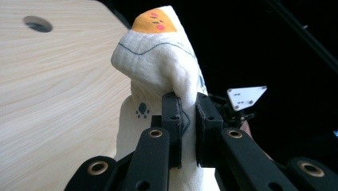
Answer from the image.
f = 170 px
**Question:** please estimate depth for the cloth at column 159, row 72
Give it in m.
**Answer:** Approximately 0.098 metres.

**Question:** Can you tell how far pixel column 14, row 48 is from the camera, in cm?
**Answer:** Approximately 29.9 centimetres.

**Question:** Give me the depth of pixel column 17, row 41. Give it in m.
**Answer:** Approximately 0.310 metres.

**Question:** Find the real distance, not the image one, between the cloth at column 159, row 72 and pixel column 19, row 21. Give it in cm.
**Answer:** Approximately 39.3 centimetres.

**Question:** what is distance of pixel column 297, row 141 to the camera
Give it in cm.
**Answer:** Approximately 116.9 centimetres.

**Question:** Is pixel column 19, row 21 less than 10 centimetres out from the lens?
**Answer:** No.

